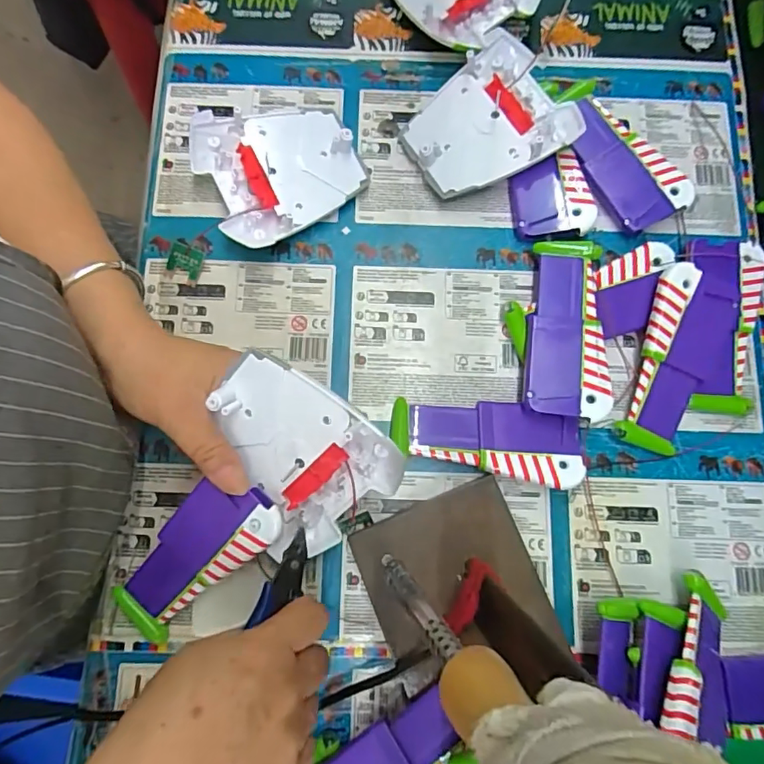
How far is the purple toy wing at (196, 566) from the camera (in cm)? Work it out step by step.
Edges: (129, 622), (262, 490)
True size ~ 10.9 cm
Size in pixels = sqrt((262 - 129)**2 + (622 - 490)**2) = 187 px
Focal length ~ 520 px
Distance = focal length * true size / size in pixels = 520 * 10.9 / 187 = 30.3 cm
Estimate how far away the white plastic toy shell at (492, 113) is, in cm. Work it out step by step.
Edges: (411, 159), (533, 54)
True size ~ 11.7 cm
Size in pixels = sqrt((533 - 411)**2 + (159 - 54)**2) = 161 px
Distance = focal length * true size / size in pixels = 520 * 11.7 / 161 = 37.8 cm
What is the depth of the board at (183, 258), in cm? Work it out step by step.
Edges: (168, 253), (202, 267)
True size ~ 2.6 cm
Size in pixels = sqrt((202 - 168)**2 + (267 - 253)**2) = 37 px
Distance = focal length * true size / size in pixels = 520 * 2.6 / 37 = 36.5 cm
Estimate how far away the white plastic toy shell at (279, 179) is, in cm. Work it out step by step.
Edges: (191, 170), (368, 171)
True size ~ 12.5 cm
Size in pixels = sqrt((368 - 191)**2 + (171 - 170)**2) = 177 px
Distance = focal length * true size / size in pixels = 520 * 12.5 / 177 = 36.7 cm
